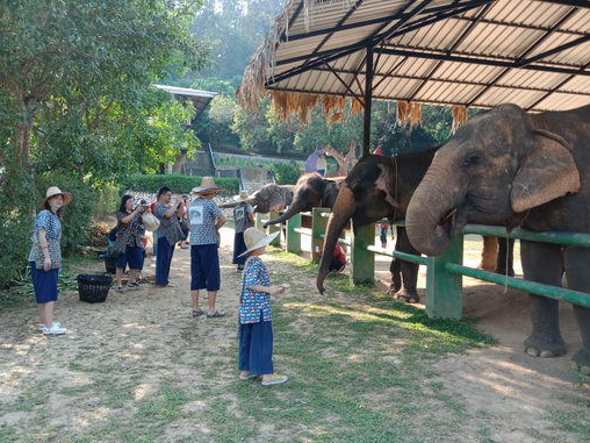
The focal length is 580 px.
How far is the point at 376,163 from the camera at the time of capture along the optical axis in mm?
7760

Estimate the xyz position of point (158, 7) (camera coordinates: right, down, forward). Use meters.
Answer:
(-2.78, -4.36, 11.72)

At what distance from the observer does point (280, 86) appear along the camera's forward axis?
1026 cm

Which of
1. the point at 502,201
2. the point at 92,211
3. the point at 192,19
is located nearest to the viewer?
the point at 502,201

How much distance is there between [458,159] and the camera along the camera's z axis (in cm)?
480

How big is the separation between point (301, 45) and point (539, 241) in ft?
15.6

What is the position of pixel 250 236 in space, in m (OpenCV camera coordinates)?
(-0.37, 0.12, 4.73)

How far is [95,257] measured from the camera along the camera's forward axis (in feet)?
42.3

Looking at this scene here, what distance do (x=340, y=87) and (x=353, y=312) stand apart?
5.28m

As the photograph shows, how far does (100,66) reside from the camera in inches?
325

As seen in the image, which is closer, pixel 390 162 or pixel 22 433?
pixel 22 433

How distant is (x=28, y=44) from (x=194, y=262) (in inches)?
133

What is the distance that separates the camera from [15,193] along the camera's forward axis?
914cm

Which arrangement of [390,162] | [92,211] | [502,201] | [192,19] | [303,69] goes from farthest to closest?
[192,19] > [92,211] > [303,69] > [390,162] > [502,201]

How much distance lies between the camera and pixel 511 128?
485 cm

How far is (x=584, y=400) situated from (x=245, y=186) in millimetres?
28266

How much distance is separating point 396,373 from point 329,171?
28399 millimetres

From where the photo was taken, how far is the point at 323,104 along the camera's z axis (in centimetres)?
1116

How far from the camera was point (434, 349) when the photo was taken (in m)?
5.27

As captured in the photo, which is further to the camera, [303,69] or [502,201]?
[303,69]

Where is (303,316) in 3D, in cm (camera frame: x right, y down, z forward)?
(11, 114, 691)

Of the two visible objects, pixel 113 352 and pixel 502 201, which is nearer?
pixel 502 201

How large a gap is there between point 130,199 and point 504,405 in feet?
21.9
